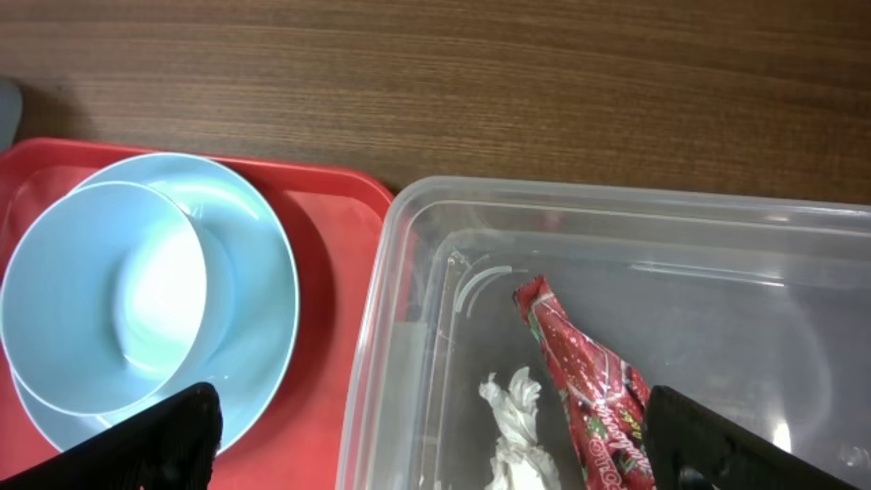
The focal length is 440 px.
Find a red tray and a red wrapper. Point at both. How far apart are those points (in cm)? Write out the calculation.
Red tray: at (331, 203), depth ~ 26.6 cm
Red wrapper: at (603, 388), depth ~ 21.3 cm
Difference across the image ~ 17.2 cm
Depth difference = 26.6 - 21.3 = 5.3 cm
Total distance = sqrt(difference across the image**2 + depth difference**2) = sqrt(17.2**2 + 5.3**2) = 18.0 cm
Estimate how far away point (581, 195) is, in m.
0.147
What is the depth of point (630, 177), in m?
0.249
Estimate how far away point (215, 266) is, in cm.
22.7
